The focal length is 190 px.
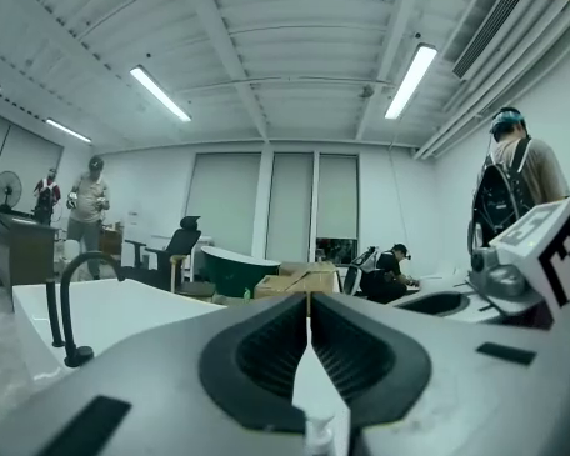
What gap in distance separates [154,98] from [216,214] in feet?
7.602

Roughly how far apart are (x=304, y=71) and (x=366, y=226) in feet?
8.401

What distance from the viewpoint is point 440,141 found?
2224mm

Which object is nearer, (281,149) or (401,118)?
(401,118)

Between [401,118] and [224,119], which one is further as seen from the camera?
[224,119]

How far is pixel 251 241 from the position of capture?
3.390 metres

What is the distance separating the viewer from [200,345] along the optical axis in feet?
0.264

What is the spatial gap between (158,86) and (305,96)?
196.8cm

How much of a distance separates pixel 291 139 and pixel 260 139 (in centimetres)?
58.6

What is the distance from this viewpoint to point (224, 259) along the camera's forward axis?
2.656m

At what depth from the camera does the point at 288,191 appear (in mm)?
3356

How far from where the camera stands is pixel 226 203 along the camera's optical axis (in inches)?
138.53

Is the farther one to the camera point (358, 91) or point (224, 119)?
point (224, 119)

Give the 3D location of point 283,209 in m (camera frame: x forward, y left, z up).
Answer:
(3.353, 0.036, 0.332)

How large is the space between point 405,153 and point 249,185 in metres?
3.077

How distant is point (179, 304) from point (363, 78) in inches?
109.12

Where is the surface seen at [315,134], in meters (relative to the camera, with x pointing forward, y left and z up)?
(3.040, -0.530, 1.662)

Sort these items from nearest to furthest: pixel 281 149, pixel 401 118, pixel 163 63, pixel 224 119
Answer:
pixel 163 63 < pixel 401 118 < pixel 224 119 < pixel 281 149

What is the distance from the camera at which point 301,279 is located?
71.34 inches

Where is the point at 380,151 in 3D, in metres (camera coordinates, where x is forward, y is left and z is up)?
(3.052, -1.789, 1.398)

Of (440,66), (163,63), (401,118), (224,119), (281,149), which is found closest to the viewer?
(440,66)

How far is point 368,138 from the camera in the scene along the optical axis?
9.410ft

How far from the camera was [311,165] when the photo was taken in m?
3.313
